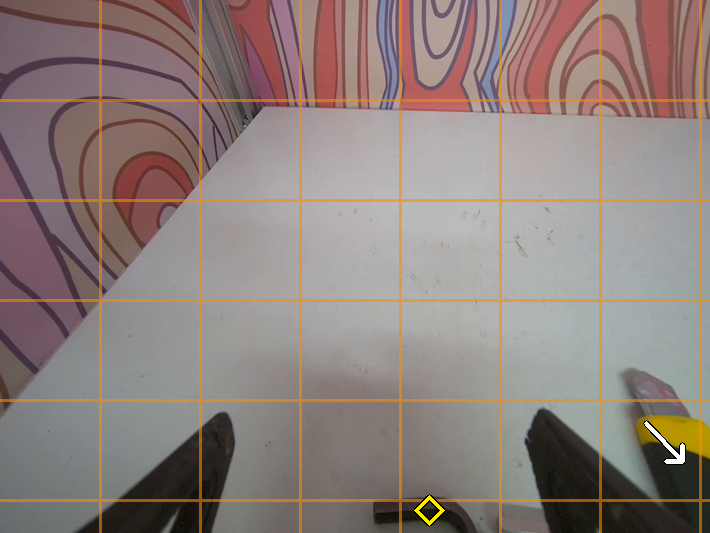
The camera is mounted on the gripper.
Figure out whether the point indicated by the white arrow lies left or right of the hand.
right
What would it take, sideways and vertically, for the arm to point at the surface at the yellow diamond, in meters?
right by 0.023 and down by 0.064
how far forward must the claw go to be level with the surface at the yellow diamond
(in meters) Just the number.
0.011
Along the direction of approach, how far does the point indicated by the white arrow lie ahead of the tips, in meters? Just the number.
0.018
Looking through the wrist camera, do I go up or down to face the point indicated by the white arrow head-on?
down
